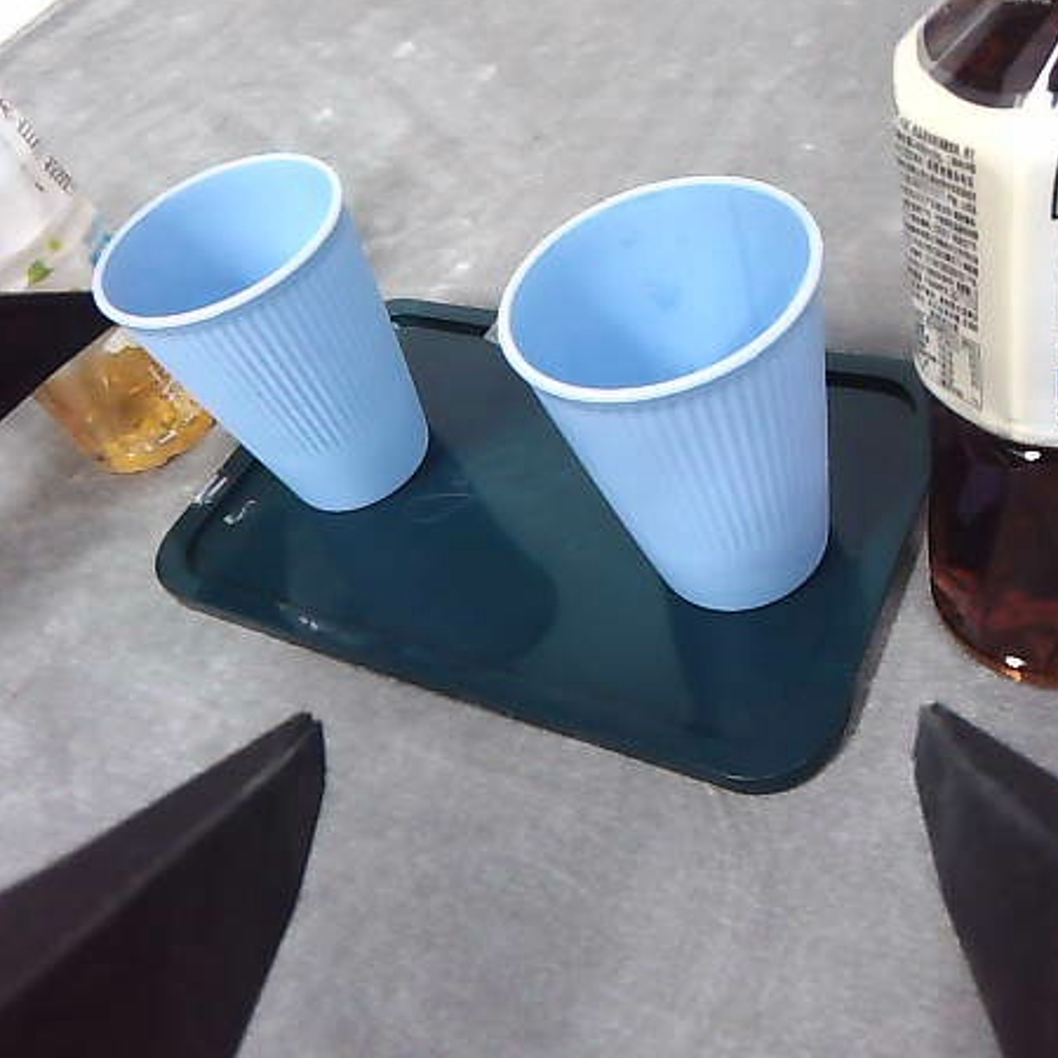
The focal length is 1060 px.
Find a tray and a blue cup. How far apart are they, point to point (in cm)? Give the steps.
Tray: at (492, 586), depth ≈ 35.0 cm
Blue cup: at (226, 323), depth ≈ 31.0 cm
Offset in the image plane ≈ 10.9 cm
Depth offset = 35.0 - 31.0 = 4.0 cm
Total distance = √(offset in the image plane² + depth offset²) = √(10.9² + 4.0²) = 11.6 cm
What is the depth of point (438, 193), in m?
0.518
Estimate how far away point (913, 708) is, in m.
0.291
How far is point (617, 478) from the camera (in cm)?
27.2
